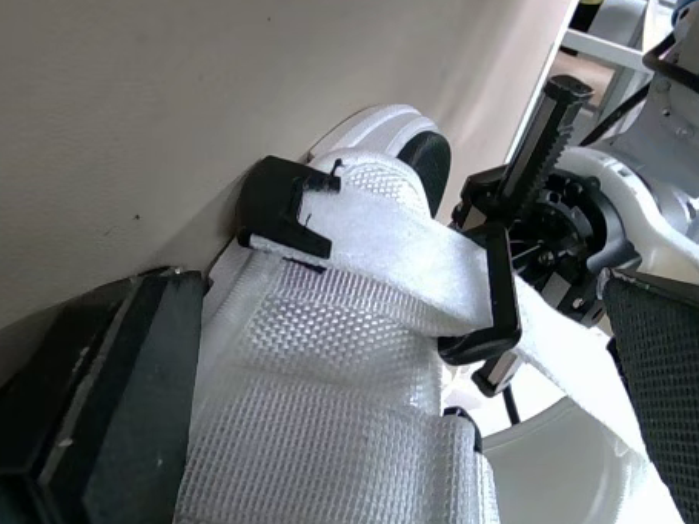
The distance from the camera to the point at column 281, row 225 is 110 mm.
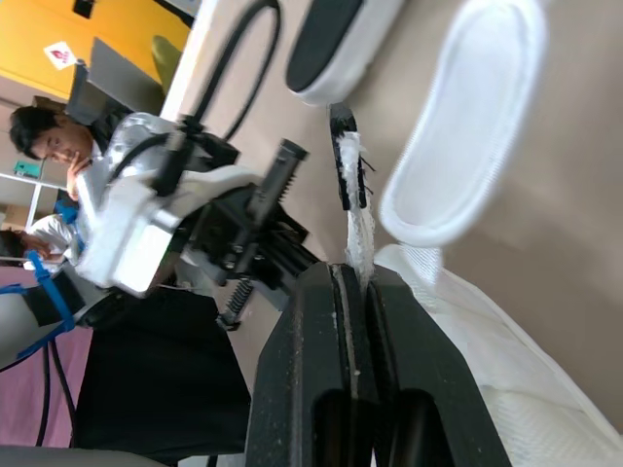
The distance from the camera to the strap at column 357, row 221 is 84 mm.
